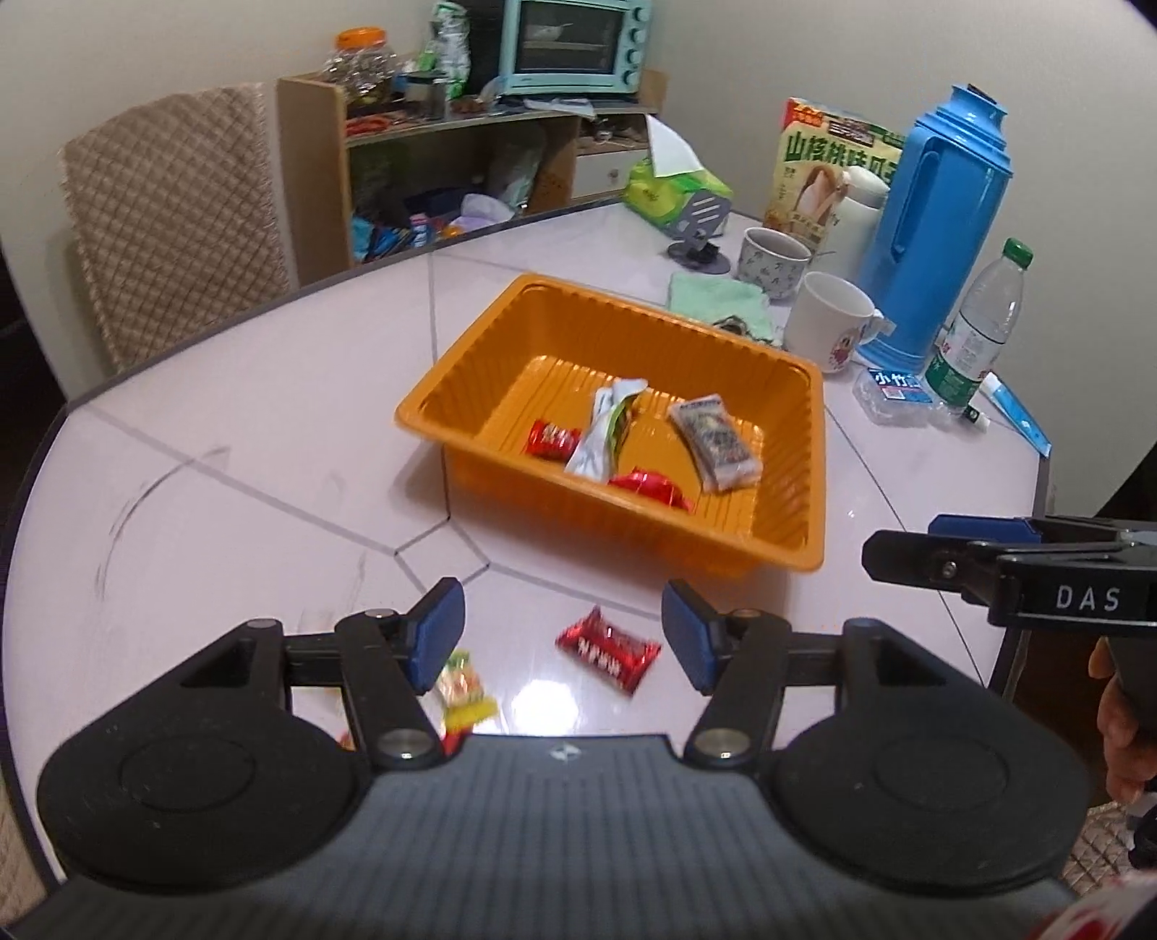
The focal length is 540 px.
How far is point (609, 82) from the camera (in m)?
1.16
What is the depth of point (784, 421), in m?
0.42
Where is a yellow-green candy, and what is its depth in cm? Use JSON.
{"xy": [464, 683], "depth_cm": 27.1}
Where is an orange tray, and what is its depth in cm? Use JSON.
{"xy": [788, 551], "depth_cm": 29.0}
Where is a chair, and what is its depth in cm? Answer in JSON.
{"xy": [172, 218], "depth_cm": 75.7}
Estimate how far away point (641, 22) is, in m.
1.05
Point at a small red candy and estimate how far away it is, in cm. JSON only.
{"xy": [551, 439], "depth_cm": 39.1}
